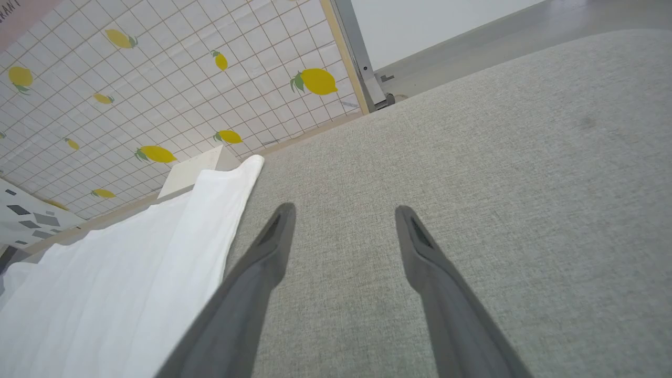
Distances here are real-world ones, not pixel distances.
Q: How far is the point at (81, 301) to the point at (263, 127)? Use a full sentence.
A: From the point at (81, 301) to the point at (263, 127) it is 64 cm.
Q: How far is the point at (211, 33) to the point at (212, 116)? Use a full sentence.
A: From the point at (211, 33) to the point at (212, 116) it is 23 cm.
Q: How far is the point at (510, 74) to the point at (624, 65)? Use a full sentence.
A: From the point at (510, 74) to the point at (624, 65) it is 8 cm.
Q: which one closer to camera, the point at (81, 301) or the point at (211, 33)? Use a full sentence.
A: Of the point at (211, 33) and the point at (81, 301), the one nearer the lens is the point at (81, 301).
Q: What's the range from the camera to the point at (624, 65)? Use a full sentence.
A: From where the picture was taken, the point at (624, 65) is about 18 cm away.
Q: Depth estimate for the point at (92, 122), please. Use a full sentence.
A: In this image, the depth of the point at (92, 122) is roughly 74 cm.
